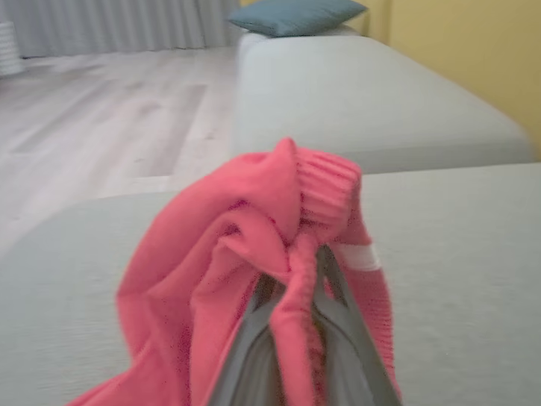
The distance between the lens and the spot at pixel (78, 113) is 1996 mm.
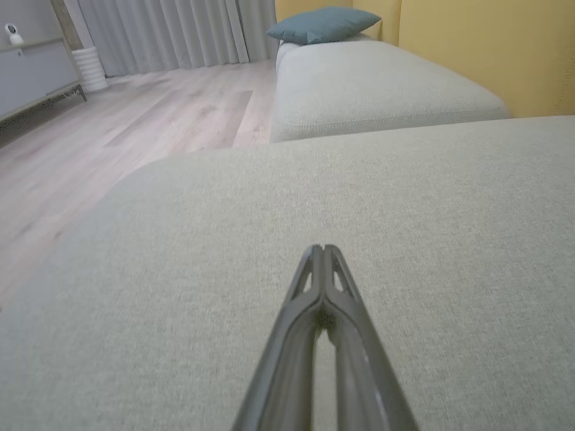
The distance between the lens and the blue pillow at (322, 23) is 1540 mm.
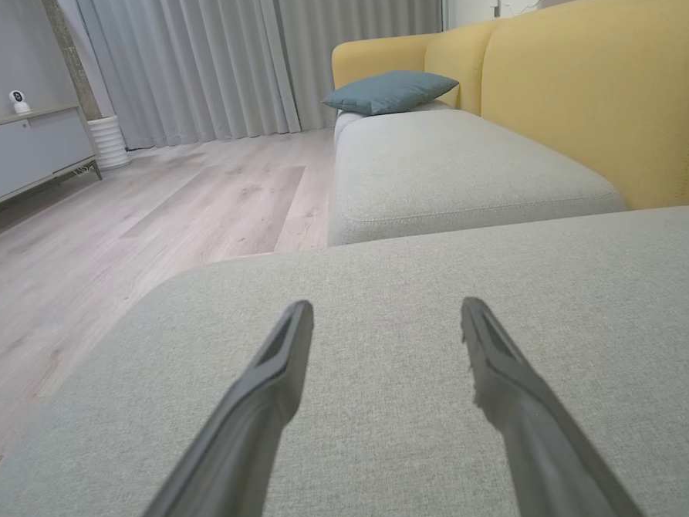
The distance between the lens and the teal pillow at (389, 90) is 1683 mm.
